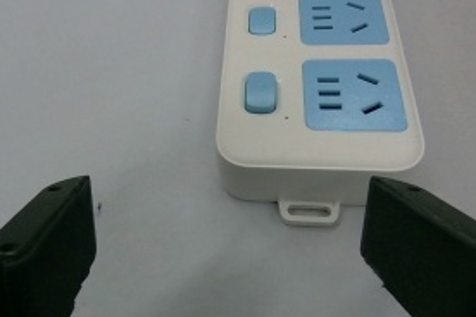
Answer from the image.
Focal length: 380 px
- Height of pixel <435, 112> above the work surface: 0mm
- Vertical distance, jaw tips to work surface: 36mm
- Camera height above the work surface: 138mm
